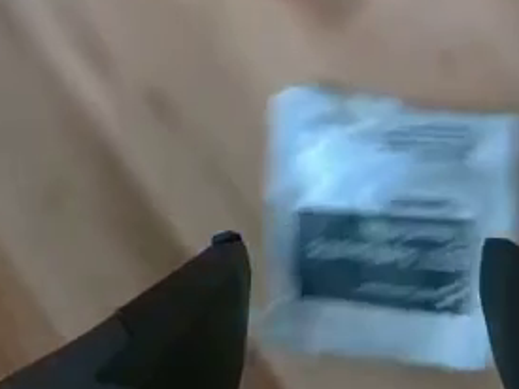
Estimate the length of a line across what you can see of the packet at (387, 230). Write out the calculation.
Physical size ≈ 5.3 cm
Opposite edges: (373, 356), (403, 103)
Size in pixels = √((403 − 373)² + (356 − 103)²) = 255 px
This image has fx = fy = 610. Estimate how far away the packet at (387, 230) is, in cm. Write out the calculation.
Depth = focal length × physical size / size in pixels = 610 × 5.3 / 255 = 12.7 cm
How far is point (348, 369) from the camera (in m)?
0.13
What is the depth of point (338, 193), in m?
0.13
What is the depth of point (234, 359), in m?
0.09
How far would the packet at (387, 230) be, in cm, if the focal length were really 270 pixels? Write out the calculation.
Depth = focal length × physical size / size in pixels = 270 × 5.3 / 255 = 5.6 cm
